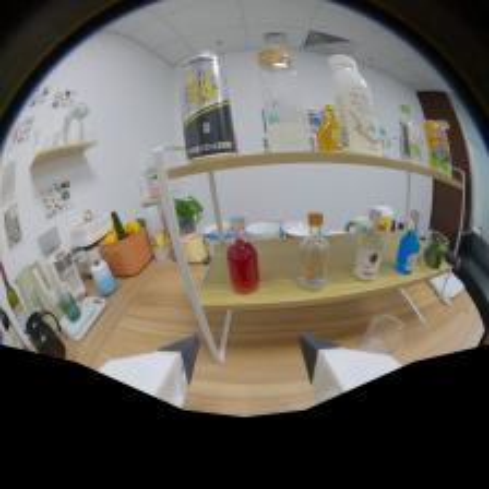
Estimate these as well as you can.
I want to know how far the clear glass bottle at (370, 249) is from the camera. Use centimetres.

Roughly 20.8cm

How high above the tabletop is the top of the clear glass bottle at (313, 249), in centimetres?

Roughly 25.3cm

